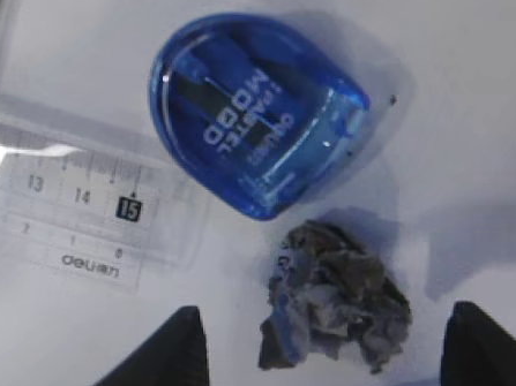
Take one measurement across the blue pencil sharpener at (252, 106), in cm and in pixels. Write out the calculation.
True size ≈ 3.6 cm
Edges: (188, 174), (313, 43)
Size in pixels = sqrt((313 - 188)^2 + (174 - 43)^2) = 181 px
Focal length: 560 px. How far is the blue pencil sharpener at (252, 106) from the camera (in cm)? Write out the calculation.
Distance = focal length * true size / size in pixels = 560 * 3.6 / 181 = 11.1 cm
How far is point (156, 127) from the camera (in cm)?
11.4
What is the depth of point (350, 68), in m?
0.126
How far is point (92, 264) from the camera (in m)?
0.129
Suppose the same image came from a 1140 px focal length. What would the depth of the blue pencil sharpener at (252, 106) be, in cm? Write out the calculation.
Distance = focal length * true size / size in pixels = 1140 * 3.6 / 181 = 22.7 cm
